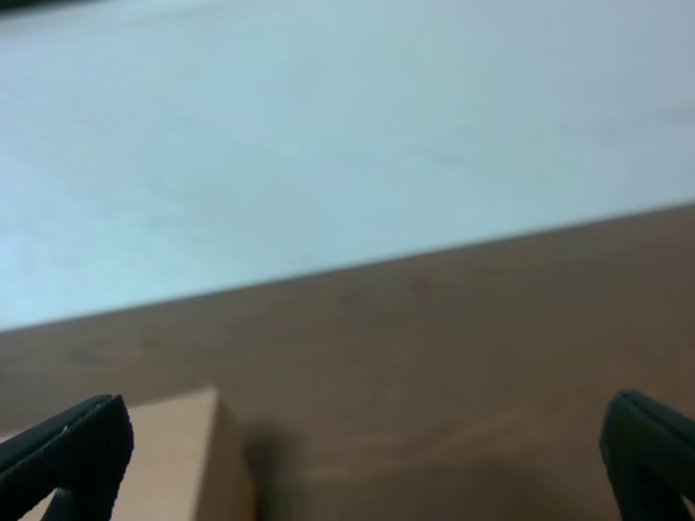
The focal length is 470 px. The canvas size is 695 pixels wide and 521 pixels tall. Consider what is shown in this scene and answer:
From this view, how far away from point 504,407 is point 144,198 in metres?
0.49

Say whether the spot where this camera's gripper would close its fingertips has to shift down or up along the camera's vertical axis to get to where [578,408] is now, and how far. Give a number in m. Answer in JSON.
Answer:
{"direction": "down", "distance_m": 0.082}

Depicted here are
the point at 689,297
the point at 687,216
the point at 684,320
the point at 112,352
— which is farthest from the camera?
the point at 687,216

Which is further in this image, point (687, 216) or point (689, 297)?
point (687, 216)

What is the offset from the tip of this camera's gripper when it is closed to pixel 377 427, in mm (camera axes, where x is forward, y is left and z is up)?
(290, -23, -102)

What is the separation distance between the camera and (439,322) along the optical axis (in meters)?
0.50

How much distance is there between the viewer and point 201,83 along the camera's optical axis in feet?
1.82

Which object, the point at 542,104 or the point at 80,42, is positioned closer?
the point at 80,42

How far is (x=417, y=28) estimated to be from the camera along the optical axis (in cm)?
53.9

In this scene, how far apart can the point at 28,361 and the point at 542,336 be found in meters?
0.60

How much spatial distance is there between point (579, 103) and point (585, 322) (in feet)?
0.96

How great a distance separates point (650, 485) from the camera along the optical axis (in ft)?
0.27

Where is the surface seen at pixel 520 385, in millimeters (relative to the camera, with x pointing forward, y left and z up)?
(398, -148, -107)

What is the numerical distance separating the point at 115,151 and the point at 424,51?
0.40 metres

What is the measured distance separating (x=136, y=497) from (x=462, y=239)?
1.702 feet

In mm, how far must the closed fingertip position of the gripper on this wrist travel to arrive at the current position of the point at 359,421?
315

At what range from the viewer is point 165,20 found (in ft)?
1.72

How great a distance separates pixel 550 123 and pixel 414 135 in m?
0.18

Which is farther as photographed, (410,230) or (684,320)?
(410,230)

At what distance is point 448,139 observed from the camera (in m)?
0.59

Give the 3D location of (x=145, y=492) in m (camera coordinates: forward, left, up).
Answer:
(0.235, 0.101, -0.116)

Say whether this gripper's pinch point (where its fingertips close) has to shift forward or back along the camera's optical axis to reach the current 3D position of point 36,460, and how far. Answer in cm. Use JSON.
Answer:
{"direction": "back", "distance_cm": 2.5}

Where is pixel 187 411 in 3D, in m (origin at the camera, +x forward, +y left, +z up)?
(0.287, 0.097, -0.092)

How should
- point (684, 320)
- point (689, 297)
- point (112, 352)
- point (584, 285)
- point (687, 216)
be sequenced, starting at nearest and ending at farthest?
point (684, 320)
point (689, 297)
point (584, 285)
point (112, 352)
point (687, 216)

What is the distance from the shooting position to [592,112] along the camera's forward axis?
0.59 m

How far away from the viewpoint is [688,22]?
0.55 m

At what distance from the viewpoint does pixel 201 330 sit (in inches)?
22.73
